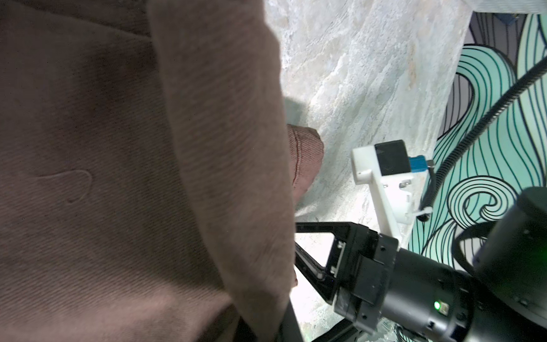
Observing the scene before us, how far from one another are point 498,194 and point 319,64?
452 millimetres

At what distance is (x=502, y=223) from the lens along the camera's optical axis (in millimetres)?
147

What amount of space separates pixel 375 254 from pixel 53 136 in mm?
190

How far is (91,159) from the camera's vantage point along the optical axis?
0.277ft

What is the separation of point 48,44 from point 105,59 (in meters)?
0.018

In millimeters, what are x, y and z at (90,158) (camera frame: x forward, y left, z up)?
(84, 75, 5)

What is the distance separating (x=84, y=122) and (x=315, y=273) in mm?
183

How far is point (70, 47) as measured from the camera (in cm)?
8.2

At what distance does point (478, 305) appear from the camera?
15.2 centimetres

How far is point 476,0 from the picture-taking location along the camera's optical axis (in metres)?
0.316

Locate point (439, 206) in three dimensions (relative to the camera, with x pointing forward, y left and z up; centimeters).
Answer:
(49.5, -37.1, -7.3)

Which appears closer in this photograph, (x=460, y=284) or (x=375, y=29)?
(x=460, y=284)

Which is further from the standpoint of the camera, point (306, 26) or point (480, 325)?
point (306, 26)

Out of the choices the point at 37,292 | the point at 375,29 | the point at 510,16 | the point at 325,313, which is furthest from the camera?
the point at 510,16

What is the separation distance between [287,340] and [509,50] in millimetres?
583

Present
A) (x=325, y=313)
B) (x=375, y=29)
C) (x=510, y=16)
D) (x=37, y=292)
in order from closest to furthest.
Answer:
(x=37, y=292), (x=375, y=29), (x=325, y=313), (x=510, y=16)

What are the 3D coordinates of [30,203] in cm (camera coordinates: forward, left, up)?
(7.5, 9.1, -1.1)

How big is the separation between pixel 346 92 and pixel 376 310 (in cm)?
20.2

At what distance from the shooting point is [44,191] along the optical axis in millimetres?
78

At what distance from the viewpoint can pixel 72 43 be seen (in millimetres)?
82

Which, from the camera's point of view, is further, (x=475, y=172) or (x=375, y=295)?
(x=475, y=172)

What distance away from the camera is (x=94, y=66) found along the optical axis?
8.5cm

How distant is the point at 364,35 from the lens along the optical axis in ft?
0.801
